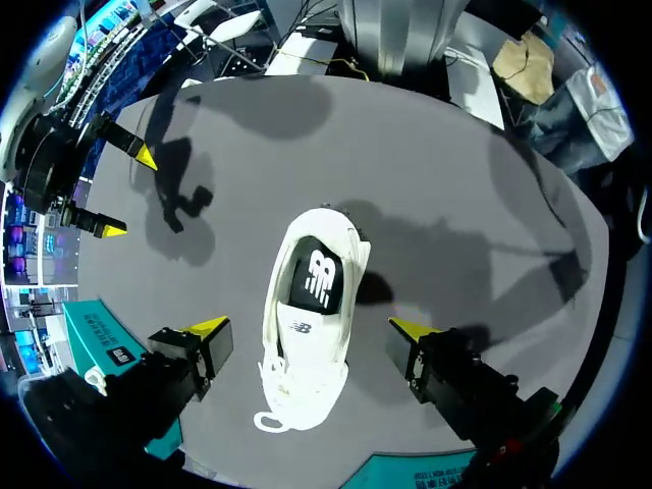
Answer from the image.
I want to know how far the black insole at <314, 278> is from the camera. Close to 23.3 cm.
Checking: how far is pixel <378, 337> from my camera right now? Around 25.5 cm.
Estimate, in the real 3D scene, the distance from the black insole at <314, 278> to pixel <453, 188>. 22.3 cm
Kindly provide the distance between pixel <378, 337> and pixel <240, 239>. Looks like 23.0 cm.
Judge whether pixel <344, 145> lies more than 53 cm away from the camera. No
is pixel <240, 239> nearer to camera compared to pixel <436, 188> No
